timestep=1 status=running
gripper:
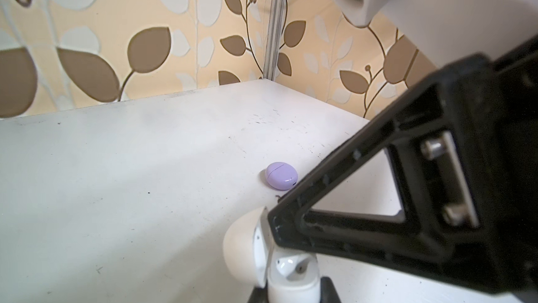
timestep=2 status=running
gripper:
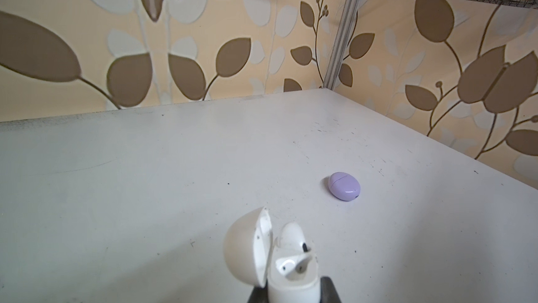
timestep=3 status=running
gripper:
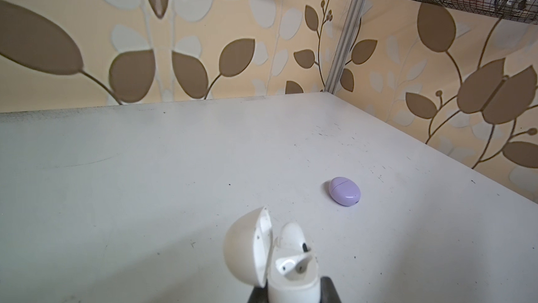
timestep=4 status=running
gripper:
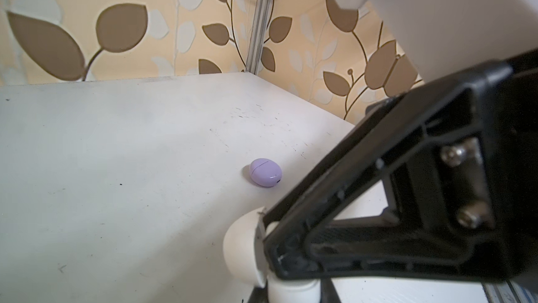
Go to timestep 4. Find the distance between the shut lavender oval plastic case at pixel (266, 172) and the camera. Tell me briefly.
Close to 29.8 centimeters.

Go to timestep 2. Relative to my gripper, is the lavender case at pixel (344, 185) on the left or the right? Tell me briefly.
Right, that's it.

